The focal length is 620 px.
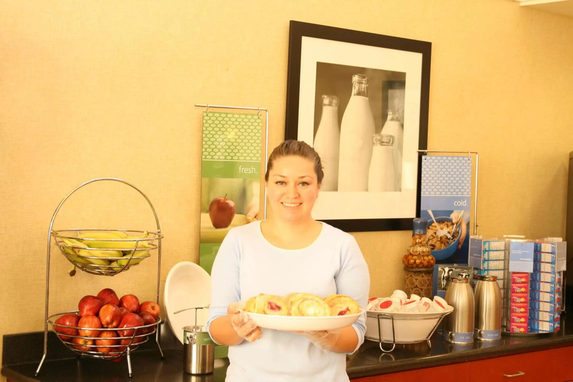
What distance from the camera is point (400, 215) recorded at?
2553 millimetres

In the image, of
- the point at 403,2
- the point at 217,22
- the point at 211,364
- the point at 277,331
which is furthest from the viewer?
the point at 403,2

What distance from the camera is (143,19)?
1.96 m

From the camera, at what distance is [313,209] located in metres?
2.35

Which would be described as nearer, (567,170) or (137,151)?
(137,151)

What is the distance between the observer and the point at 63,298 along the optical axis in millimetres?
1875

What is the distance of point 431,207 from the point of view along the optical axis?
2.60 metres

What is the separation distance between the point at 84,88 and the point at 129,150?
9.1 inches

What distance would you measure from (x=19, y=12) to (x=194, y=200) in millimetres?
774

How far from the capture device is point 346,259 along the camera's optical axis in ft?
5.04

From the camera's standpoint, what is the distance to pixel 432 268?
250cm

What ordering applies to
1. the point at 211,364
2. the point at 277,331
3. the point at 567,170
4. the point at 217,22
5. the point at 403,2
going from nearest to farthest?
1. the point at 277,331
2. the point at 211,364
3. the point at 217,22
4. the point at 403,2
5. the point at 567,170

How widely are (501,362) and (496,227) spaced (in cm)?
80

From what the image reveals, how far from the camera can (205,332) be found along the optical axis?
177 cm

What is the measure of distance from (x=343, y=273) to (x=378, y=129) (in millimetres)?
1073

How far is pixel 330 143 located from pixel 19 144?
1.10 m

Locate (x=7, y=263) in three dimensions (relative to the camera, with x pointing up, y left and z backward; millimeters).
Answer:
(-207, 796, -1781)

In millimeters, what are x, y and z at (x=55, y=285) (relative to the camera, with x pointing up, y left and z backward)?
(-282, 688, -1858)

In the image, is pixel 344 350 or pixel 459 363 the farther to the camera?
pixel 459 363

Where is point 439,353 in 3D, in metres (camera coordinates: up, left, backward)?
(-0.53, -0.50, -2.04)

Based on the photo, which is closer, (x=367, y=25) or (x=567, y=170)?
(x=367, y=25)

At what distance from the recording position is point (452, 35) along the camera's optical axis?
8.69 feet

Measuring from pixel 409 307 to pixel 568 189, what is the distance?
134cm
